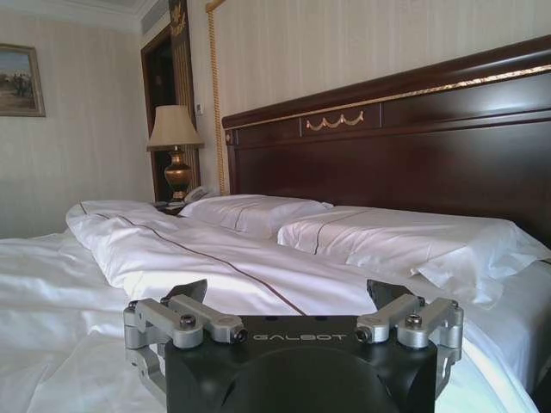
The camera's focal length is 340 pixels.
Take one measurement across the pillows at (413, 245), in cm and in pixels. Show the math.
Physical span ≈ 66.8 cm
Edge pixels: (296, 220), (523, 269)
Span in pixels = sqrt((523 - 296)^2 + (269 - 220)^2) = 232 px
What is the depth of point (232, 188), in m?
2.32
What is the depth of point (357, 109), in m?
1.45
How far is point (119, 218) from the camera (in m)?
1.02
